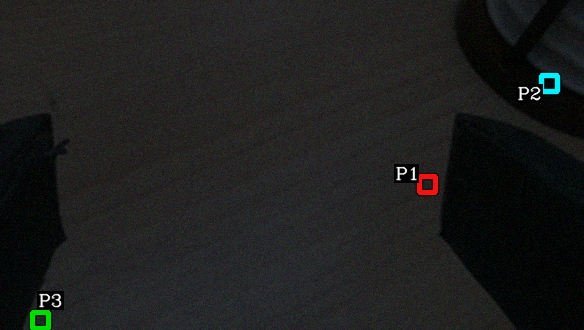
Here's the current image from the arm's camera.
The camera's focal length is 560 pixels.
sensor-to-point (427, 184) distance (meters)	0.220
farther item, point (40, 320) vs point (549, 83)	point (549, 83)
